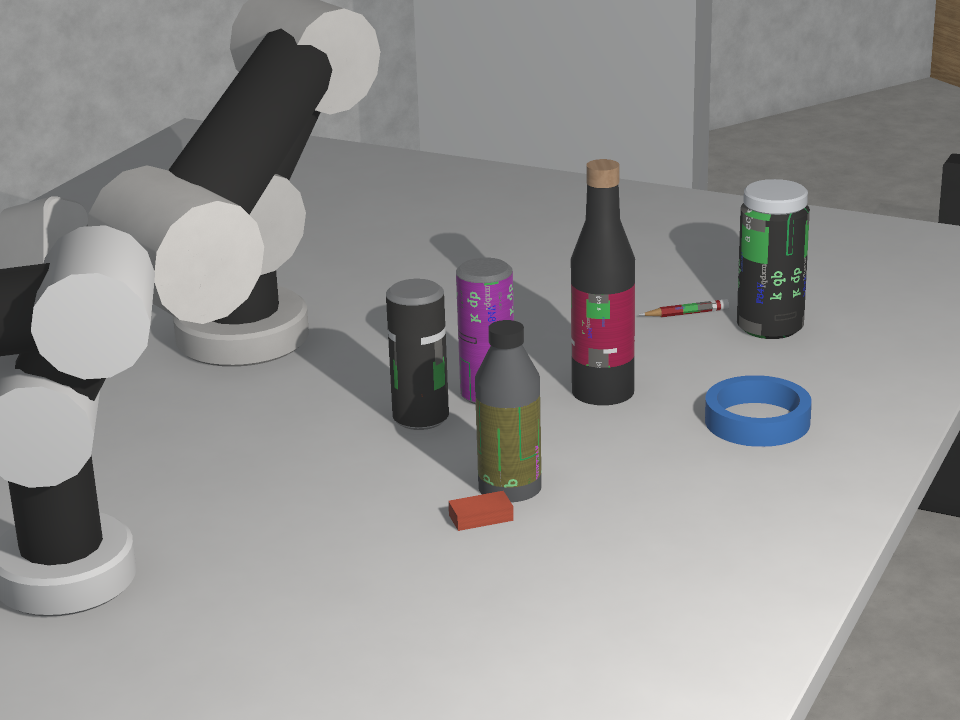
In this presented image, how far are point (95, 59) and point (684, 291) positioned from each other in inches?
98.77

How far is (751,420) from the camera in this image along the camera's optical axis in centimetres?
171.7

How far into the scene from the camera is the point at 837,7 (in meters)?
5.314

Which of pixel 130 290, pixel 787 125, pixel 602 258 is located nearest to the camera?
pixel 130 290

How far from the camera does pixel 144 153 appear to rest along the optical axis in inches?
97.72

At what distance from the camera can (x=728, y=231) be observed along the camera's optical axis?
2.184m

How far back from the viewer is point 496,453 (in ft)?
5.337

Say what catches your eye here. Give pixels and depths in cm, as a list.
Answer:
- pencil (689, 308): 197.8 cm
- can (478, 310): 176.3 cm

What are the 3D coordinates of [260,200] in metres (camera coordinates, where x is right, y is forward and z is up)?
(-0.213, 1.847, 0.155)

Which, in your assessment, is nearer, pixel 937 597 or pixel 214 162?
pixel 214 162

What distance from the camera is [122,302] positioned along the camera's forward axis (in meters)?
1.403

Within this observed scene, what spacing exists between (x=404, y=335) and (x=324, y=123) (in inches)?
115.45

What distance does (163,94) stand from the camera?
434.1 centimetres

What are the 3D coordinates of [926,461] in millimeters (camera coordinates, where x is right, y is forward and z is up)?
(397, 1689, -90)

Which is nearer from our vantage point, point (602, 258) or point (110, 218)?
point (110, 218)

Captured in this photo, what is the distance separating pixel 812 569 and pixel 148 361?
73.4 centimetres

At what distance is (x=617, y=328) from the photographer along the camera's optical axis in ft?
5.810

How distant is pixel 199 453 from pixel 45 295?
14.84 inches
